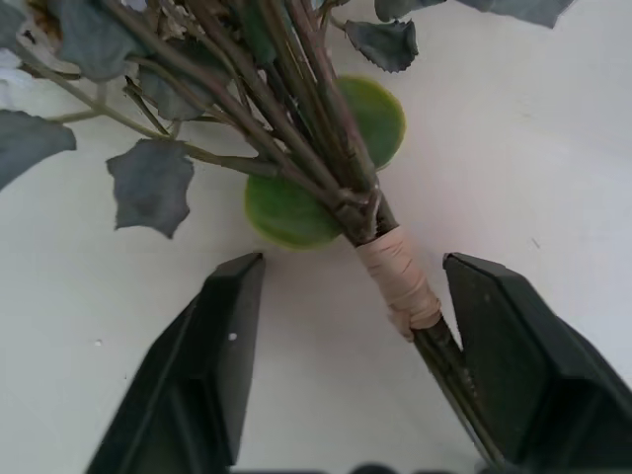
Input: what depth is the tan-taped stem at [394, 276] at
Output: Approx. 9.4 cm.
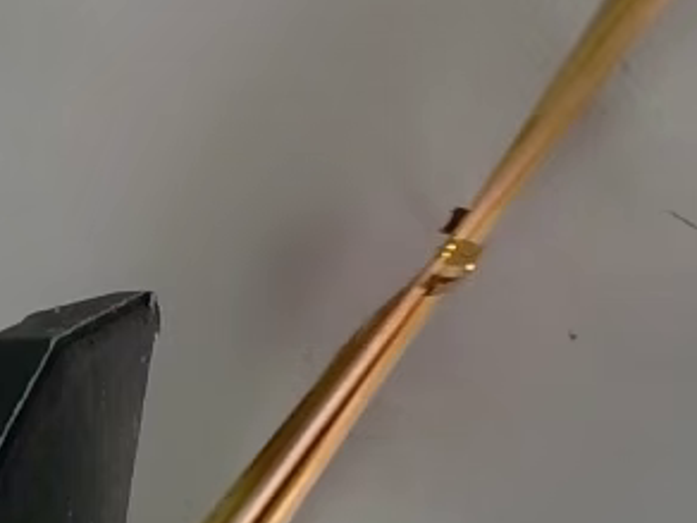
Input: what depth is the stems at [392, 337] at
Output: Approx. 11.9 cm.
